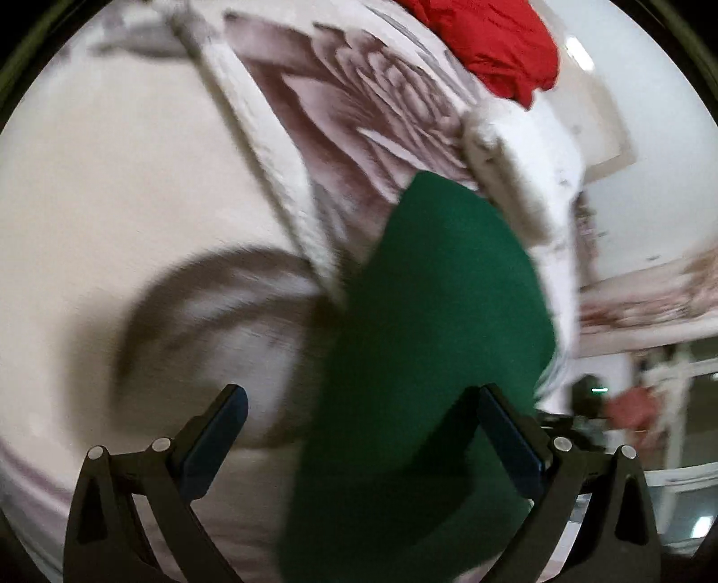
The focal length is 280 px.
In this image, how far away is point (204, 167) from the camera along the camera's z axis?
139 mm

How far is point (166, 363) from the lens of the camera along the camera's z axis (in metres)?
0.115

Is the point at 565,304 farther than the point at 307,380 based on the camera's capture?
Yes

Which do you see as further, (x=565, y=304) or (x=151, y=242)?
(x=565, y=304)

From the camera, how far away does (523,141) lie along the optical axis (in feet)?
1.048

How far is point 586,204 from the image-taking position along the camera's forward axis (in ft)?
3.745

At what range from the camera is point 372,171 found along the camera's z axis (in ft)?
0.735

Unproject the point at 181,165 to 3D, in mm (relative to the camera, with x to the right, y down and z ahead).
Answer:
(-110, -85, 130)

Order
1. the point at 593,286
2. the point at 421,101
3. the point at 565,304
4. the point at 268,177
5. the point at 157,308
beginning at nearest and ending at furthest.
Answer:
the point at 157,308 < the point at 268,177 < the point at 421,101 < the point at 565,304 < the point at 593,286

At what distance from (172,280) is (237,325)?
44mm

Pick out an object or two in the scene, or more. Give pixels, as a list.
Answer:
- leaf-patterned fuzzy blanket (134, 179)
- red cloth (498, 45)

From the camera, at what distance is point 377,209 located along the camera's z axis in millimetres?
220

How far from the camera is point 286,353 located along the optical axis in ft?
0.513

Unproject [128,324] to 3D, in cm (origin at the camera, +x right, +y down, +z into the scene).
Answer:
(-11.9, 1.1, 10.5)

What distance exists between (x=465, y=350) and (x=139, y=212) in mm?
186

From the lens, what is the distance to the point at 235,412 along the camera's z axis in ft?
0.315

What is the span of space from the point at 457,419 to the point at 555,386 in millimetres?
536
